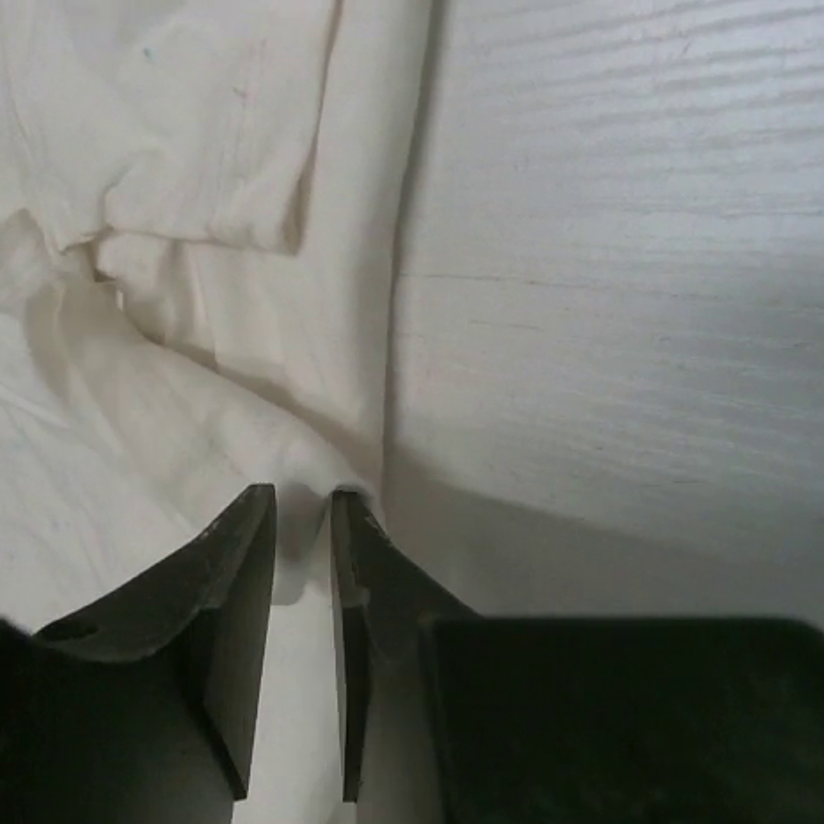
[request] At what distance from the camera does the cloth near (141, 315) appear?
[reply] 20.8 centimetres
[request] Sideways move to line up with the cloth near (141, 315), please.
[reply] 5.1 centimetres left
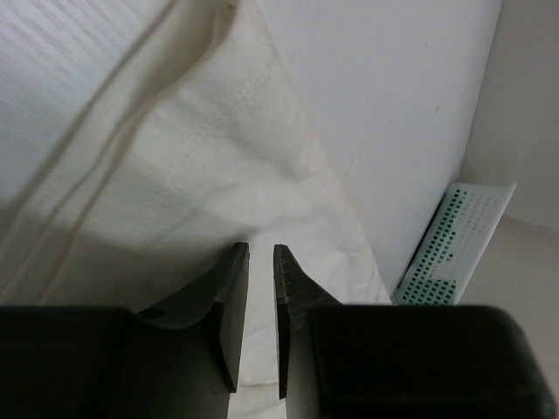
[request] At what distance from the camera does the cloth near (195, 156) appear?
[reply] 10.4 centimetres
[request] Sideways move to line up with the cloth near (195, 156), please.
[reply] 1.8 centimetres left
